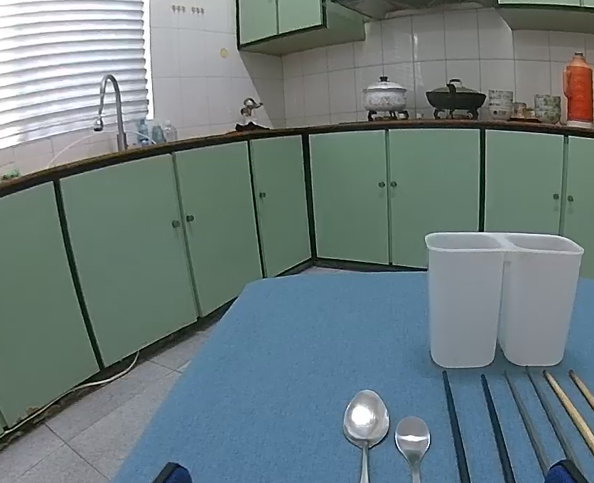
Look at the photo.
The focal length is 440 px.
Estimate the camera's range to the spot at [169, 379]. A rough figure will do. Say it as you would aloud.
one hundred forty-two centimetres
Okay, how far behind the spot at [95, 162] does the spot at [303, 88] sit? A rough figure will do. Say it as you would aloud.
one hundred forty-eight centimetres
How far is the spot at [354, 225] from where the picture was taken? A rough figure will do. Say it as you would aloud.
two hundred twenty-six centimetres
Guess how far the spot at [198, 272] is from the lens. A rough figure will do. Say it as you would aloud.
one hundred seventy-six centimetres
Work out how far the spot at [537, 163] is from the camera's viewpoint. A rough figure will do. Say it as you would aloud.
one hundred sixty-two centimetres
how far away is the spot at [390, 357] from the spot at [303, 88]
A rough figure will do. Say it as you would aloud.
two hundred sixty-nine centimetres
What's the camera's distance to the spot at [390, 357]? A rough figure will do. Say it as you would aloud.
forty-three centimetres
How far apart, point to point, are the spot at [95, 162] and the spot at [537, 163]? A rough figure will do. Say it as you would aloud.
one hundred sixty-nine centimetres
